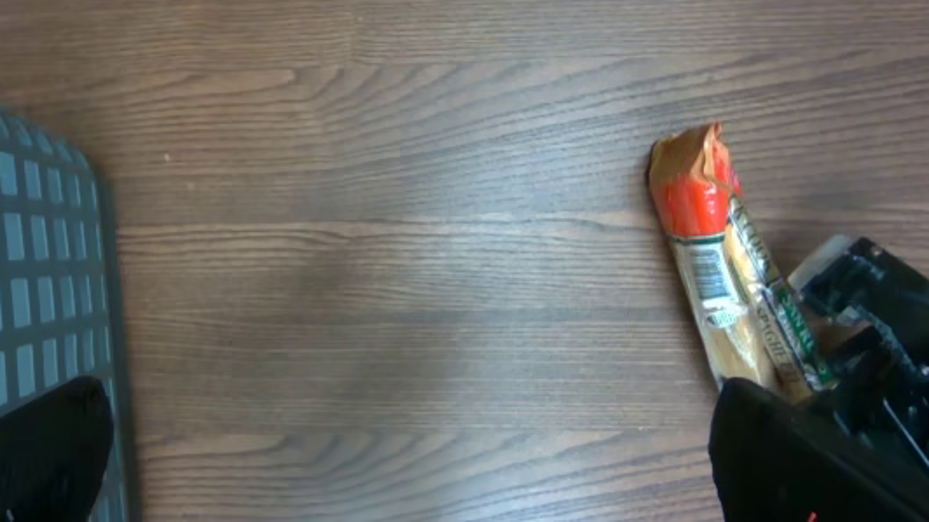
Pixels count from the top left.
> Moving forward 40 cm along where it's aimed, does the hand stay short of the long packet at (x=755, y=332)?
no
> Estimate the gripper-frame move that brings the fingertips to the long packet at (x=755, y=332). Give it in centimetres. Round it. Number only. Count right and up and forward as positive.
[24, -17, 24]
